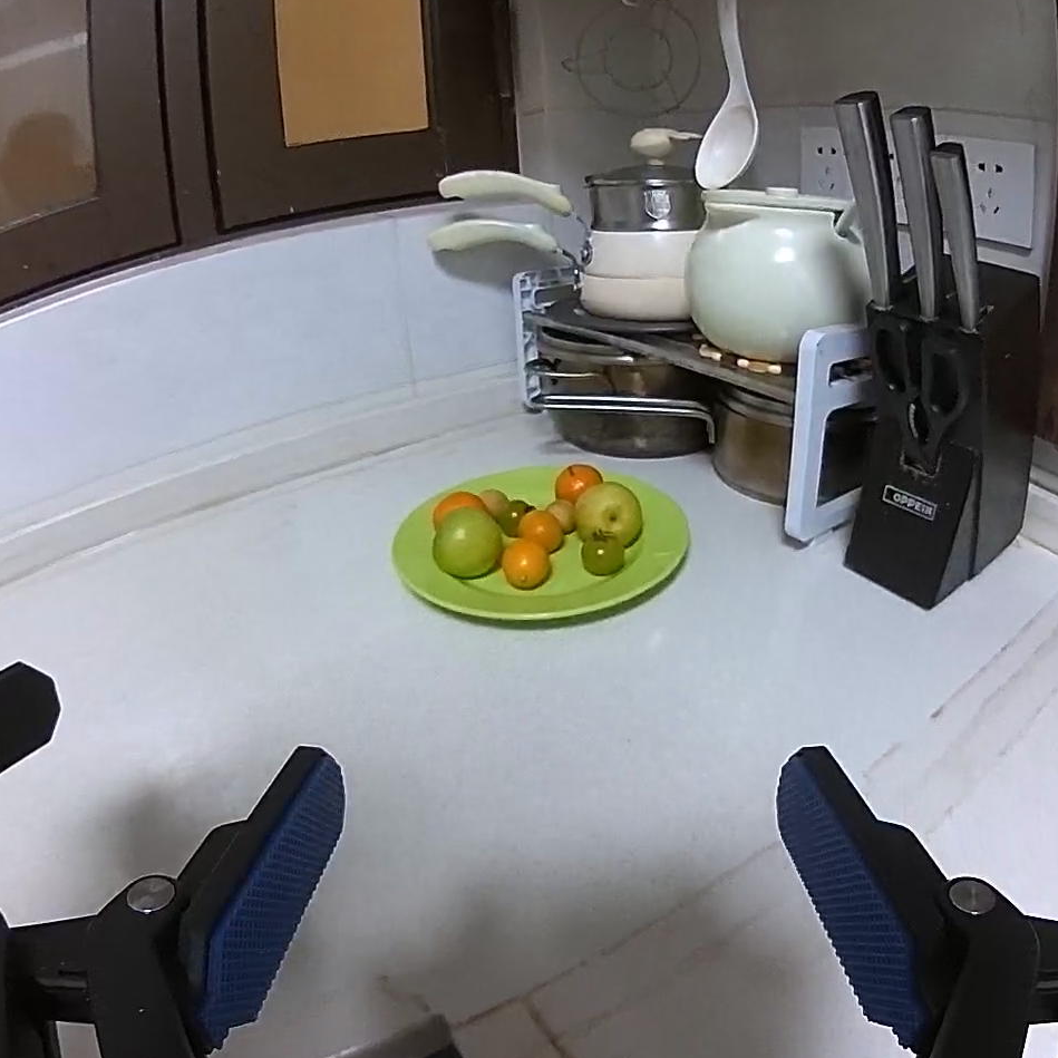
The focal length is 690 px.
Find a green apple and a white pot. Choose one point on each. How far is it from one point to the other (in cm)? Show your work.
Green apple: at (467, 544), depth: about 46.7 cm
White pot: at (770, 268), depth: about 43.5 cm
Difference in the image plane: about 28.6 cm
Depth difference = 46.7 - 43.5 = 3.2 cm
Straight-line distance = sqrt(difference in the image plane^2 + depth difference^2) = sqrt(28.6^2 + 3.2^2) = 28.8 cm
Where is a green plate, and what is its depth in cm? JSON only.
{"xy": [572, 594], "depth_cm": 45.7}
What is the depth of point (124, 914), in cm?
6.6
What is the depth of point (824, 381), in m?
0.43
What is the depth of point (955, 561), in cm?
41.9
